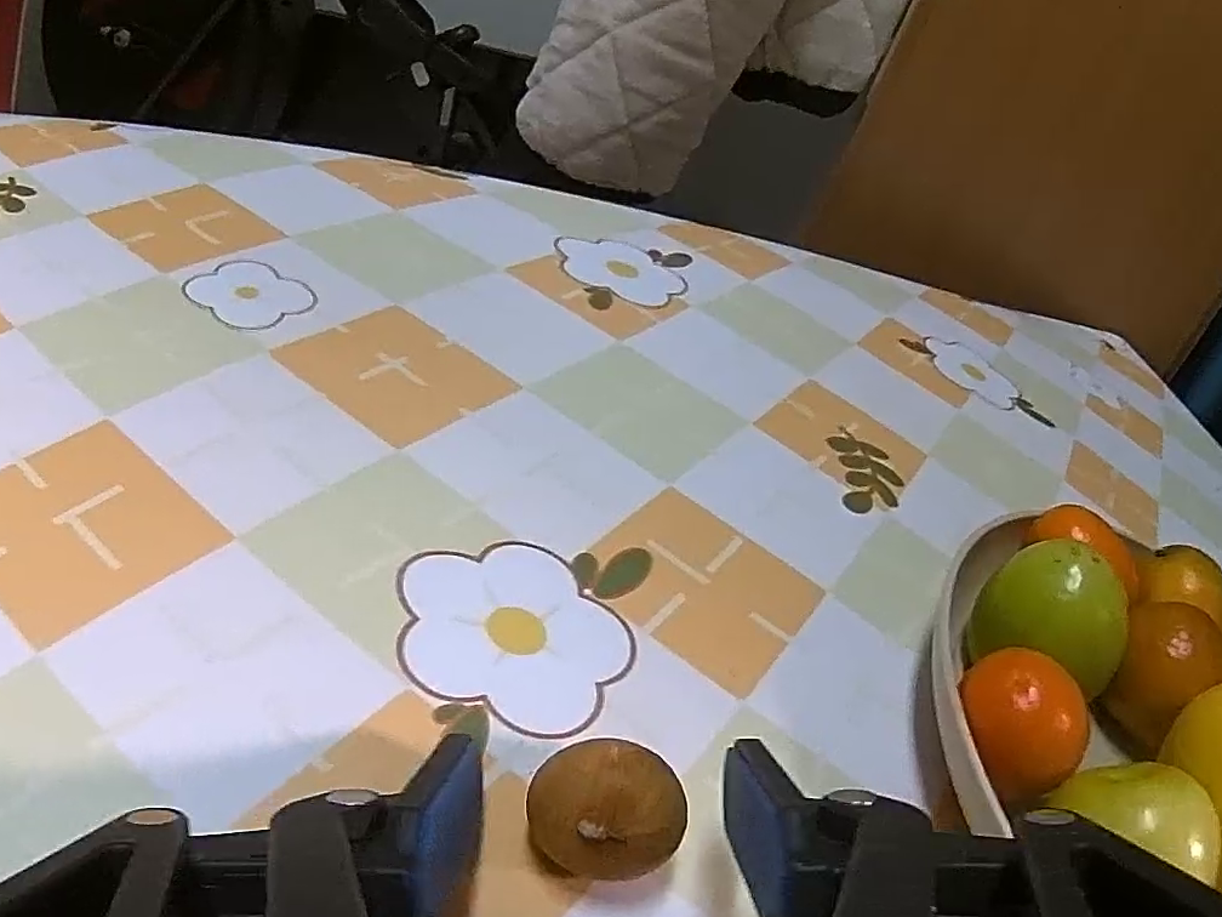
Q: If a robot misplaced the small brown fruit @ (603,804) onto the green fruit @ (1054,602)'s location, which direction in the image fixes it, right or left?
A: left
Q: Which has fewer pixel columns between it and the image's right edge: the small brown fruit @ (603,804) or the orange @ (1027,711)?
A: the orange
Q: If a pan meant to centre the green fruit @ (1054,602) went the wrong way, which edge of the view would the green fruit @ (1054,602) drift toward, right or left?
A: right
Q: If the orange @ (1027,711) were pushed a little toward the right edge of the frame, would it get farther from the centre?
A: yes
